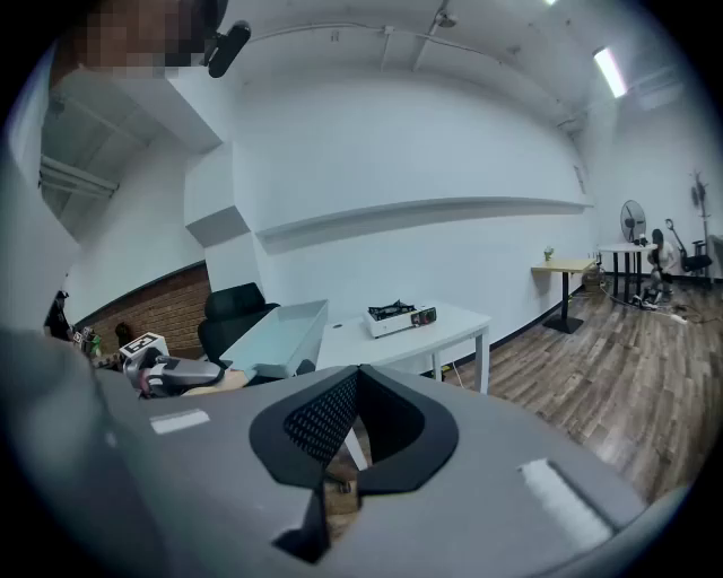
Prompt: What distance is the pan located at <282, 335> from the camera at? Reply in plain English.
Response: From the viewpoint of this photo, the pan located at <282, 335> is 33.8cm away.

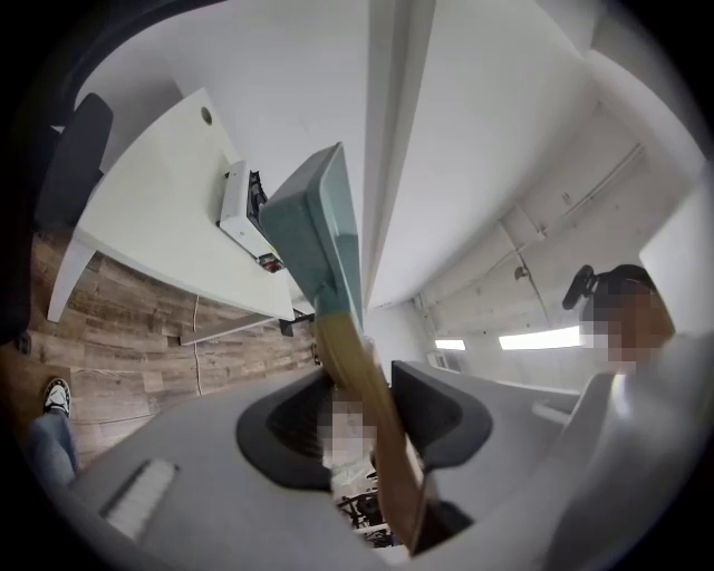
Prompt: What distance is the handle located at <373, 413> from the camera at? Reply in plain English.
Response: From the viewpoint of this photo, the handle located at <373, 413> is 8.3cm away.

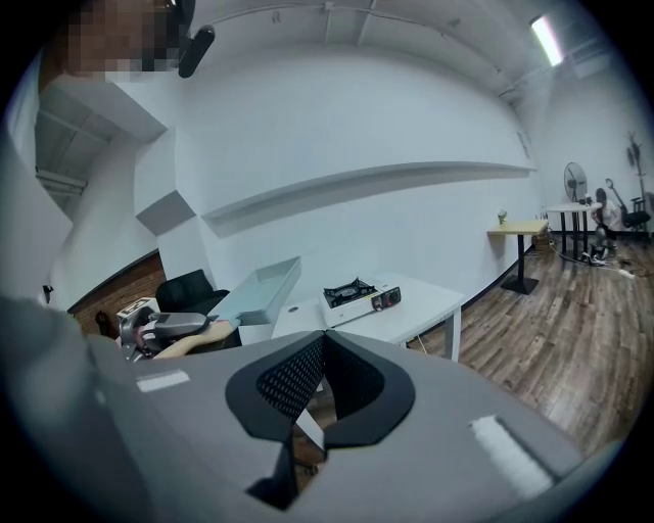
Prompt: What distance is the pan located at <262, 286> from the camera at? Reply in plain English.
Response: From the viewpoint of this photo, the pan located at <262, 286> is 37.8cm away.

